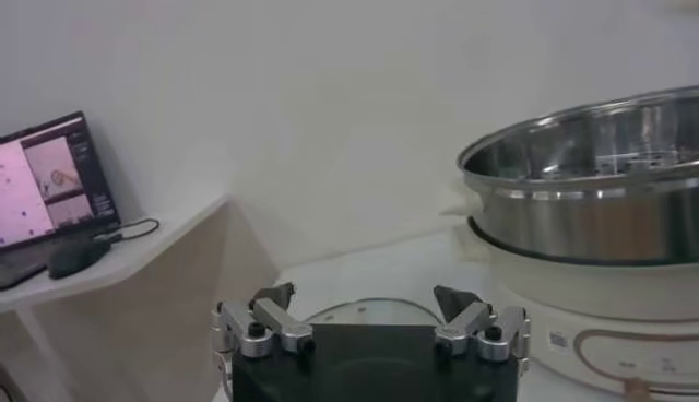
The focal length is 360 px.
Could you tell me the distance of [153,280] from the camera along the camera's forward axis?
890 mm

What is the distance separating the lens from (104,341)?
96.0cm

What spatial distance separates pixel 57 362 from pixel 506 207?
1264 mm

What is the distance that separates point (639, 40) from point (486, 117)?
27.8 centimetres

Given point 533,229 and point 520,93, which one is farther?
point 520,93

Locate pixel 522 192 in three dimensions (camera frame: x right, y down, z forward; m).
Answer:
(0.145, -0.008, 0.304)

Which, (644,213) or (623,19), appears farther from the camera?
(623,19)

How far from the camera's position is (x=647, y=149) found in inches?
17.28

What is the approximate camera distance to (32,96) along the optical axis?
78.8 cm

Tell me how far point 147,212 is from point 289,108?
42.2cm

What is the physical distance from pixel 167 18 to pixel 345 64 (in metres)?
0.371

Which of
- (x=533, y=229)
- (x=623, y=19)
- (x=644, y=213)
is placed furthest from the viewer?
(x=623, y=19)

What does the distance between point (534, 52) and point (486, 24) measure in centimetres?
10.3

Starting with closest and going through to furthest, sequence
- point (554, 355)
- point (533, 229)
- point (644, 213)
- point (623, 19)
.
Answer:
point (644, 213)
point (533, 229)
point (554, 355)
point (623, 19)

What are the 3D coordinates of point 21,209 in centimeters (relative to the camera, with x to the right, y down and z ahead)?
(-76.7, 1.6, 82.7)

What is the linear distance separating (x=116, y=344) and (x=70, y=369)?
192 mm

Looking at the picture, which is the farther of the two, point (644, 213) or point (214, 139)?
point (214, 139)

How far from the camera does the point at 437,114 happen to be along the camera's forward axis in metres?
0.712

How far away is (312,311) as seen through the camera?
2.057 ft

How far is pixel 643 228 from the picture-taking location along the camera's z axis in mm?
257

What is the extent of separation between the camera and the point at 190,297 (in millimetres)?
895

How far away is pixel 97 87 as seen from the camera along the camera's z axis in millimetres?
768

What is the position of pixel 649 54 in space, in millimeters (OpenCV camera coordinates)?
(526, -261, 628)
